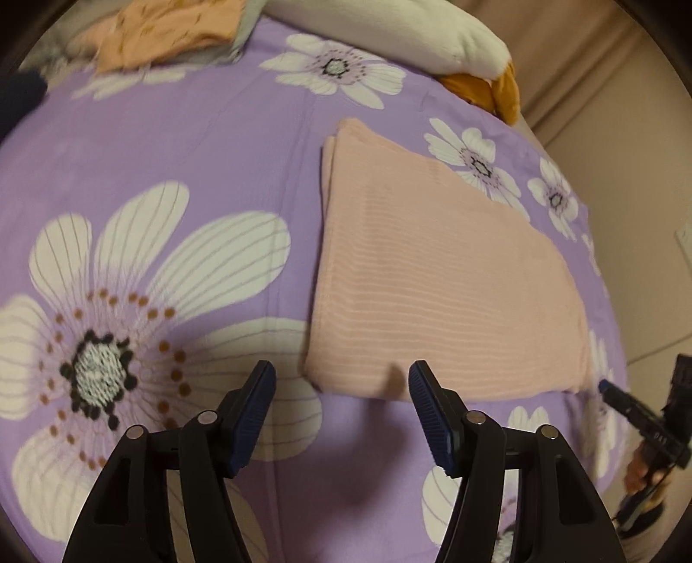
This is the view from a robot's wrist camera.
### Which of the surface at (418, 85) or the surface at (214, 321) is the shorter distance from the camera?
The surface at (214, 321)

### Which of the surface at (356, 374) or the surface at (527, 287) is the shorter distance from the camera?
The surface at (356, 374)

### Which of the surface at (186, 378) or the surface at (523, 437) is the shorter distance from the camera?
The surface at (523, 437)

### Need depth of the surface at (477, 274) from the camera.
Approximately 20.6 cm

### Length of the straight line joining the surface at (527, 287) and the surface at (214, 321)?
Approximately 28.3 cm

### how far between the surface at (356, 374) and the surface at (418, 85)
Approximately 49.7 cm

